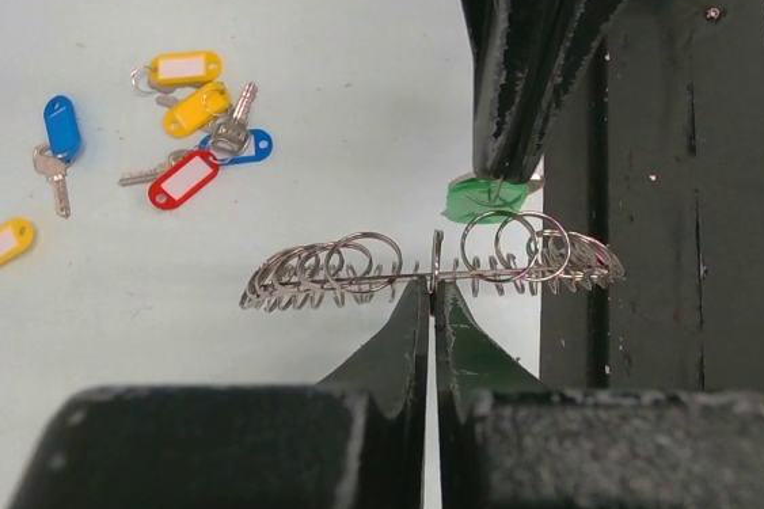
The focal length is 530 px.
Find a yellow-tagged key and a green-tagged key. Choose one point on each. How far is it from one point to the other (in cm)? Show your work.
Yellow-tagged key: pixel (16, 234), depth ≈ 32.9 cm
Green-tagged key: pixel (471, 194), depth ≈ 14.0 cm
Offset in the image plane ≈ 27.3 cm
Depth offset = 32.9 - 14.0 = 18.9 cm
Distance = √(offset in the image plane² + depth offset²) = √(27.3² + 18.9²) = 33.2 cm
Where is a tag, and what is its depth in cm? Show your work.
Location: (197, 167)
Opposite edges: (155, 204), (213, 155)
Span in pixels = √((213 - 155)² + (204 - 155)²) = 76 px
Actual span ≈ 4.8 cm
Distance = focal length × actual span / span in pixels = 530 × 4.8 / 76 = 33.5 cm
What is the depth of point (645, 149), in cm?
35.8
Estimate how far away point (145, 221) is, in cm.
34.1
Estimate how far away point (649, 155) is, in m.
0.36
